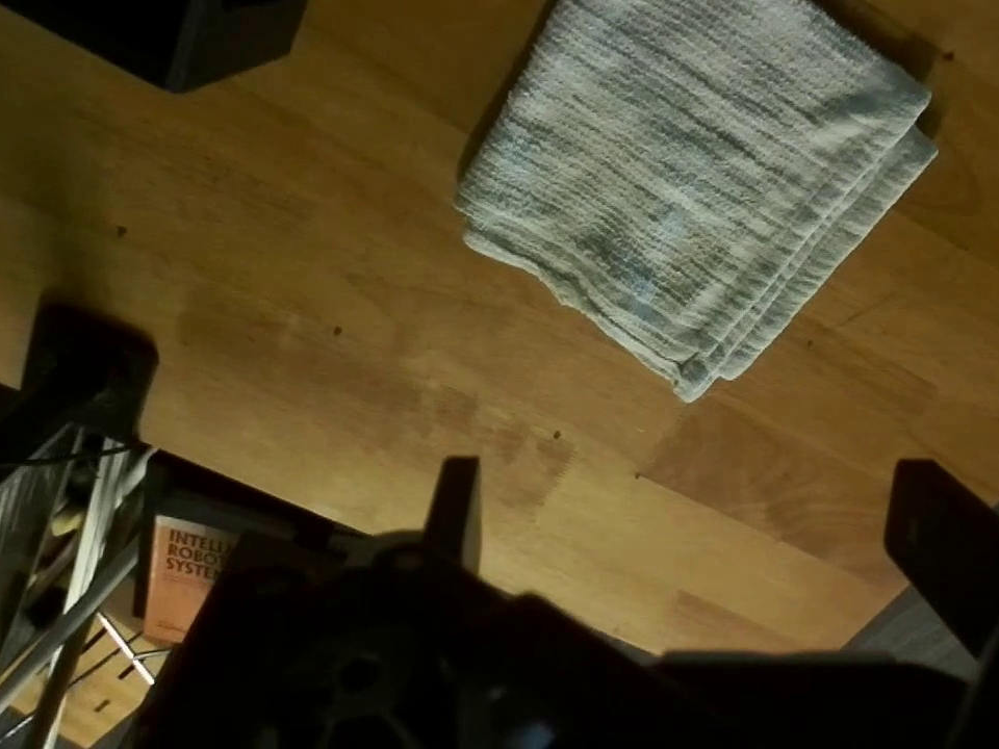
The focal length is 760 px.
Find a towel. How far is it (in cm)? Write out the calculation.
Position in the image: (703, 149)
Edges: (533, 48), (836, 265)
Span in the image = sqrt((836 - 533)^2 + (265 - 48)^2) = 373 px
True span ≈ 21.0 cm
Distance from the camera = focal length * true span / span in the image = 760 * 21.0 / 373 = 42.8 cm
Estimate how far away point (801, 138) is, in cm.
41.1
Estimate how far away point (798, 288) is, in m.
0.455
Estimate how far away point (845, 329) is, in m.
0.476
